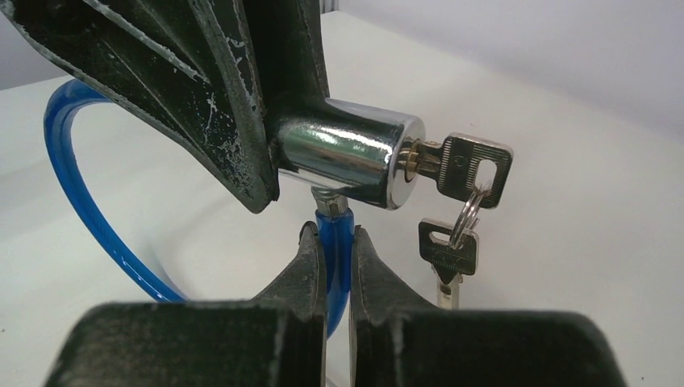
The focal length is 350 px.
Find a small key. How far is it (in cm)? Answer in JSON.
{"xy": [448, 163], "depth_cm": 8.4}
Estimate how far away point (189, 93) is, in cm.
8.8
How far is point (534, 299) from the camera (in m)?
0.278
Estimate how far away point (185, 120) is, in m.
0.093
